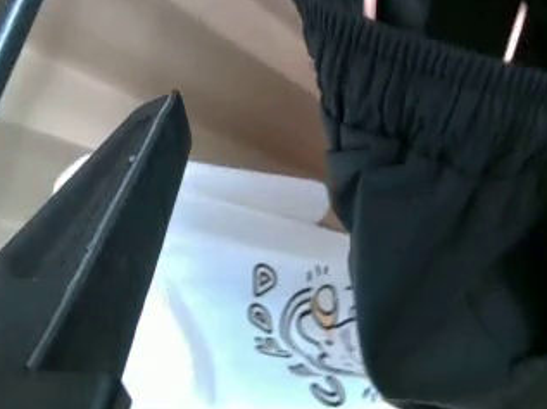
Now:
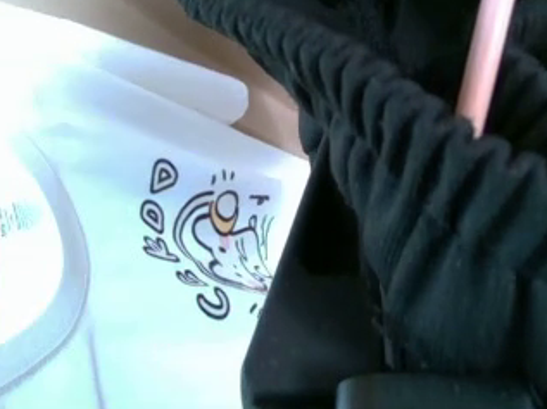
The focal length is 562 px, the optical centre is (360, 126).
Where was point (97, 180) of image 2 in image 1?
[208, 291]
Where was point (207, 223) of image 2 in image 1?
[311, 319]
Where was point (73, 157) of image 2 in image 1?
[184, 273]
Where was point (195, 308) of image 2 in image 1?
[311, 397]
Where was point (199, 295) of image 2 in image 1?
[313, 385]
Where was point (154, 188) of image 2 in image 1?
[257, 292]
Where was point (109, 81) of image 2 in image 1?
[204, 203]
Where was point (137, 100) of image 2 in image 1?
[231, 215]
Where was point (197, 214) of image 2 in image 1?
[300, 312]
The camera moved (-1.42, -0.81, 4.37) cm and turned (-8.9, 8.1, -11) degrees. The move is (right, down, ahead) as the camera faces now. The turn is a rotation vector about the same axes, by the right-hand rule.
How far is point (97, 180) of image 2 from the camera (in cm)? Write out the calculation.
Match in image 1: (208, 291)
Lens distortion: small
With the camera's turn undone = (208, 291) rotated by (8.9, -8.1, 11) degrees = (103, 166)
Disparity in y = 166 − 180 = -14 px
Pixels from centre = 166 − 126 = 40 px
Depth = (focal length × move down − pixels from centre × move ahead) ÷ disparity = (562 × (-0.81) − 40 × 4.37) ÷ (-14) = (-455.22 − 174.8) ÷ (-14) = -630.02 ÷ (-14) = 45.0 cm
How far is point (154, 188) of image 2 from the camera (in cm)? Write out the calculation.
Match in image 1: (257, 292)
Lens distortion: small
With the camera's turn undone = (257, 292) rotated by (8.9, -8.1, 11) degrees = (155, 175)
Disparity in y = 175 − 188 = -13 px
Pixels from centre = 175 − 126 = 49 px
Depth = (focal length × move down − pixels from centre × move ahead) ÷ disparity = (562 × (-0.81) − 49 × 4.37) ÷ (-13) = (-455.22 − 214.13) ÷ (-13) = -669.35 ÷ (-13) = 51.5 cm
